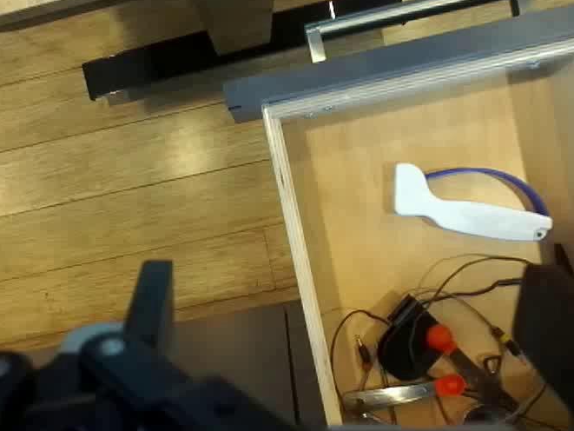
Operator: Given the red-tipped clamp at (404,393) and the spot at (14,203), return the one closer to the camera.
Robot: red-tipped clamp at (404,393)
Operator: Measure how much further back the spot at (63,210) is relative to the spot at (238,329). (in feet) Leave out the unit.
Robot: 0.8
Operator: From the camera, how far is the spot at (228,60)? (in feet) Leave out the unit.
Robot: 4.1
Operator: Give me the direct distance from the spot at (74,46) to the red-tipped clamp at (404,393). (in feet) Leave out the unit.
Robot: 3.3
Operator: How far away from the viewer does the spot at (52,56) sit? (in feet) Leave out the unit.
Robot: 4.2
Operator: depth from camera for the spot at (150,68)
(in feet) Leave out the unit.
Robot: 4.1
